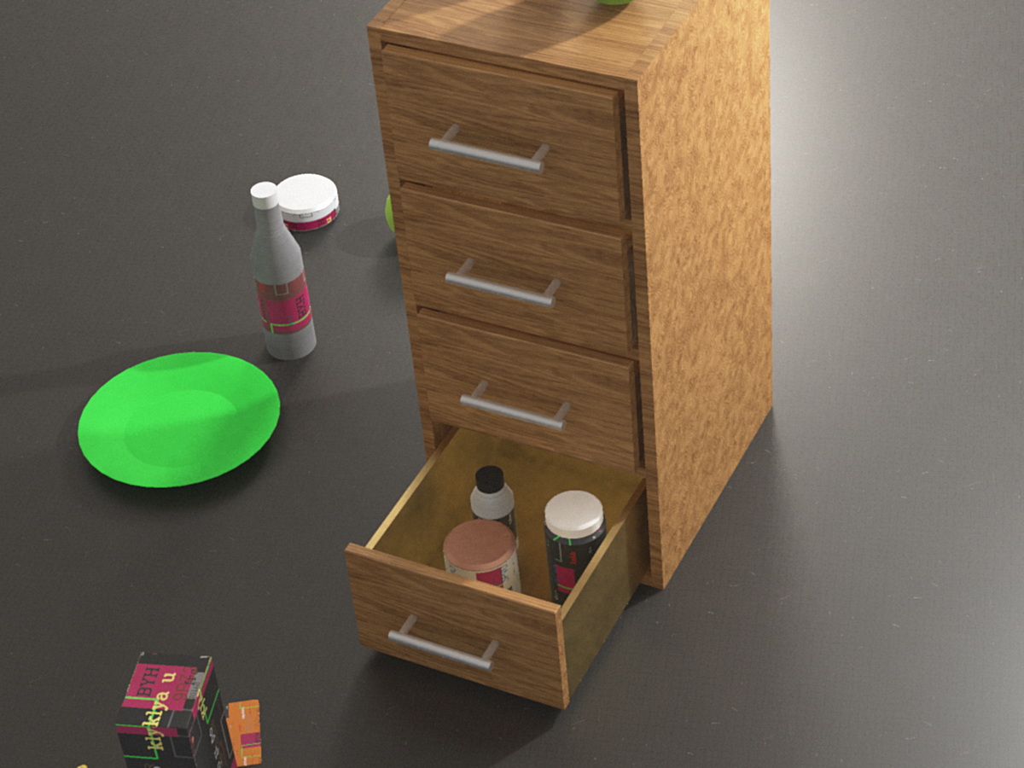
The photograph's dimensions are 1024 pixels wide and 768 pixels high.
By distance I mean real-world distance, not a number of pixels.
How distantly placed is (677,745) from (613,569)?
0.19 m

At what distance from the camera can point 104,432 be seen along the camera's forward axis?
8.971ft

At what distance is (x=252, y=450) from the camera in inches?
105.49

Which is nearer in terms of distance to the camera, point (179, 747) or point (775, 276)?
point (179, 747)

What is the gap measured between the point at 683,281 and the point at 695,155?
130 millimetres

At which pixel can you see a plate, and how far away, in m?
[178, 419], 2.753 m

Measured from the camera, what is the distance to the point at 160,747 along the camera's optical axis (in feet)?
7.17

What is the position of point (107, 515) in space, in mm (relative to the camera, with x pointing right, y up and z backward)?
(-455, -148, -2643)

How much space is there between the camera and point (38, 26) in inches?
135.89

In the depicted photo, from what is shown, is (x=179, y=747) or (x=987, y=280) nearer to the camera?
(x=179, y=747)

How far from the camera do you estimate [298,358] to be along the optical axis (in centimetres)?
282.6

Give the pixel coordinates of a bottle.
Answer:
(280,280)

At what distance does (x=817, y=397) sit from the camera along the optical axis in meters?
2.70

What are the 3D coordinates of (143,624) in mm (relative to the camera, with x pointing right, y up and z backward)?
(-393, -256, -2510)

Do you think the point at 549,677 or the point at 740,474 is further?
the point at 740,474

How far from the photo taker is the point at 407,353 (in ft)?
9.24

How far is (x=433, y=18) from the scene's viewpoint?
2.17 meters

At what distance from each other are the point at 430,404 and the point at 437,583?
0.22 meters

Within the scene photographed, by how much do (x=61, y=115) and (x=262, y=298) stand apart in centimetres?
65.5
